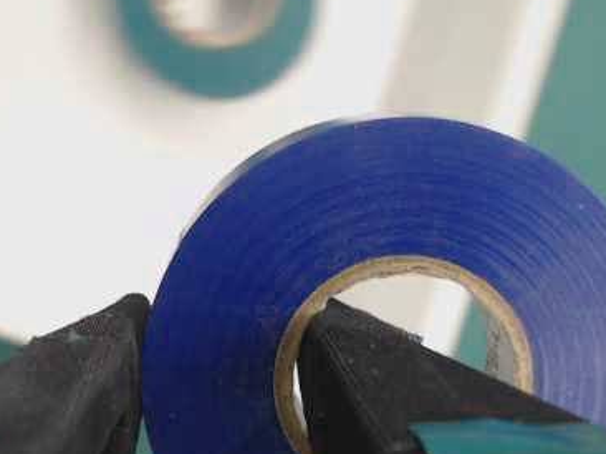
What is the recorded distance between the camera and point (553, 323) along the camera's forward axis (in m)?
0.145

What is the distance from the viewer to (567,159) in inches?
14.85

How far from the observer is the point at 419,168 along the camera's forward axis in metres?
0.143

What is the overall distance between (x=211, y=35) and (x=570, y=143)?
13.0 cm

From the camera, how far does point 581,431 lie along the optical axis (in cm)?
10.1

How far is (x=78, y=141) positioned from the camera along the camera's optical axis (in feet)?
1.193

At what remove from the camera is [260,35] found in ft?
1.138

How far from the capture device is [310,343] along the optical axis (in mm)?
143

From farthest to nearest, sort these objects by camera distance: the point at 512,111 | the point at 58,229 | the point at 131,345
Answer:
the point at 58,229 > the point at 512,111 > the point at 131,345

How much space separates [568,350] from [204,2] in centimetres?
24.4

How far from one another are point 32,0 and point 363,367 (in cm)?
27.5

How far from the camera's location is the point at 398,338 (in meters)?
0.133

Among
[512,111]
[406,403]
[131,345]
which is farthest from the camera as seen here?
[512,111]

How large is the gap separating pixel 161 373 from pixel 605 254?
0.062 metres

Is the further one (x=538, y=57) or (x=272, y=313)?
(x=538, y=57)

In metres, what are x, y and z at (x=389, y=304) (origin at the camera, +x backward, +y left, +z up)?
(-0.356, -0.029, -0.026)

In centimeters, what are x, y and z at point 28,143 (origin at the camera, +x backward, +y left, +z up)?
(-36.2, 9.5, 2.9)

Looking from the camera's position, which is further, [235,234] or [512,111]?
[512,111]

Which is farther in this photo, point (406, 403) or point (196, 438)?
point (196, 438)

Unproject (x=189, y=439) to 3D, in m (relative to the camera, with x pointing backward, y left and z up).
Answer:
(-0.146, 0.016, -0.030)

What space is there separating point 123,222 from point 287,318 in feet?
0.752

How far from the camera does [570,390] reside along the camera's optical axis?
5.70 inches

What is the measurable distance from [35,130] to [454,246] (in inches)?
9.79
